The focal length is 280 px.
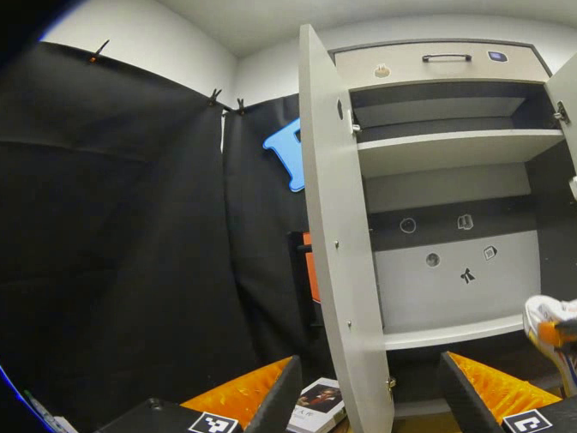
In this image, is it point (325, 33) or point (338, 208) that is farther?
point (325, 33)

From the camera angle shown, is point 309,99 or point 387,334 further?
point 387,334

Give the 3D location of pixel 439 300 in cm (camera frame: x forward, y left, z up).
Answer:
(56.3, -35.8, -23.5)

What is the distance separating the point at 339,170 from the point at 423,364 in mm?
613

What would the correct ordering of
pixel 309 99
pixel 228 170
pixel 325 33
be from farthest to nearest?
pixel 325 33 > pixel 228 170 > pixel 309 99

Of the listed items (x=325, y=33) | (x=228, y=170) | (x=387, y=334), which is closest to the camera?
(x=387, y=334)

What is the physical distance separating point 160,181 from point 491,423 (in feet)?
3.158

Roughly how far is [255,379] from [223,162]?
1.025 metres

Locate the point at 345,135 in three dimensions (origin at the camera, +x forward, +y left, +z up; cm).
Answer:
(41.3, -8.3, 14.8)

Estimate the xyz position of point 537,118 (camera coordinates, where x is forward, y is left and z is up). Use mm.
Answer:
(434, -584, 308)

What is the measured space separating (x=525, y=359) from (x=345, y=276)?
23.29 inches

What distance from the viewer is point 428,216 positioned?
612 millimetres

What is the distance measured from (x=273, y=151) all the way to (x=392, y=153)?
529 millimetres

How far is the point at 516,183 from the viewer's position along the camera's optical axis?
536 mm

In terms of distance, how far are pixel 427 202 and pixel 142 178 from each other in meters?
0.845

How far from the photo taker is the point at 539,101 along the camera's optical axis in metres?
0.404

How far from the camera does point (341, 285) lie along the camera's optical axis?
267 mm

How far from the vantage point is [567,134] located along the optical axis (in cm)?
32.4

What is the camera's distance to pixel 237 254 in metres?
0.963

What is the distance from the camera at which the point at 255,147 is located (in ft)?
3.288

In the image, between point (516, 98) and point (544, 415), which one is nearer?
point (544, 415)

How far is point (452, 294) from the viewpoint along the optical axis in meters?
0.554

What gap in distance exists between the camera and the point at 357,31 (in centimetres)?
152.8
